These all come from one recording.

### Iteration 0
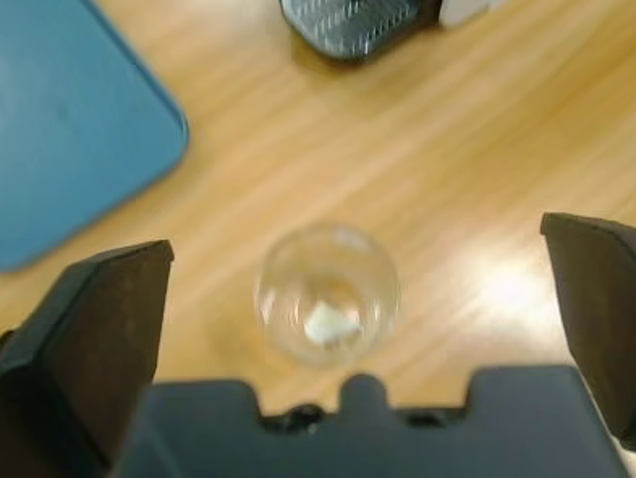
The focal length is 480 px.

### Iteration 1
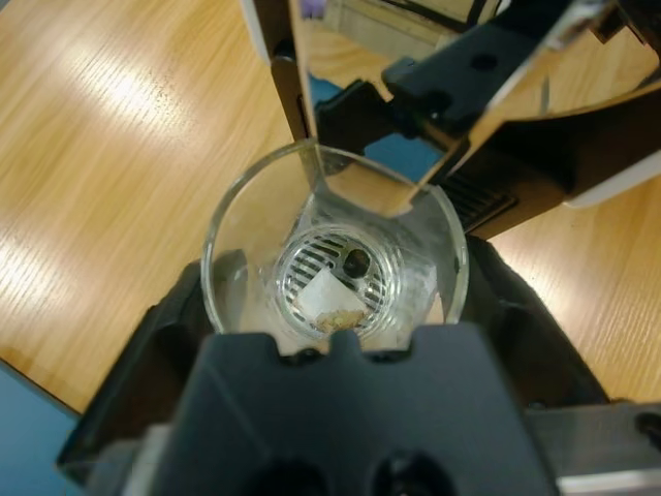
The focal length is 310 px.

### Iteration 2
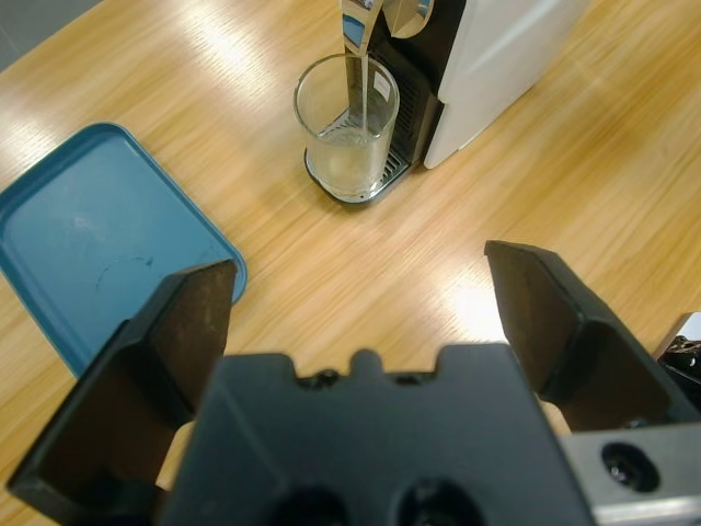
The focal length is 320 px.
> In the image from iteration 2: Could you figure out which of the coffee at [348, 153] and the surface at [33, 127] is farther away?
The surface at [33, 127].
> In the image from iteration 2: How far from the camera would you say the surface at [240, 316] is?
294 mm.
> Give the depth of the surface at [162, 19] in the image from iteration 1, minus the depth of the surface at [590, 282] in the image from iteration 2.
-89 mm.
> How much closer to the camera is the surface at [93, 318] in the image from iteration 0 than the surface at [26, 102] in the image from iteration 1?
119 mm.
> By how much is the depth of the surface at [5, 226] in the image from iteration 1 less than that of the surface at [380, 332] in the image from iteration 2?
102 mm.
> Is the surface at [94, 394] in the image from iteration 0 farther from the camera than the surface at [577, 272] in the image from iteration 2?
No.
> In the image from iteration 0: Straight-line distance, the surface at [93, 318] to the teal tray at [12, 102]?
337 mm.
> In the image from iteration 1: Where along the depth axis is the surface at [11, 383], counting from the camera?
176 mm.
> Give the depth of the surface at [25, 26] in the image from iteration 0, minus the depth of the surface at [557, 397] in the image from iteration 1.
306 mm.
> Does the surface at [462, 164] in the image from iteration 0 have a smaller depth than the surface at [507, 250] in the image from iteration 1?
No.
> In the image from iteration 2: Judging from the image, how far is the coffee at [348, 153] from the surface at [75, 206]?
277 mm.
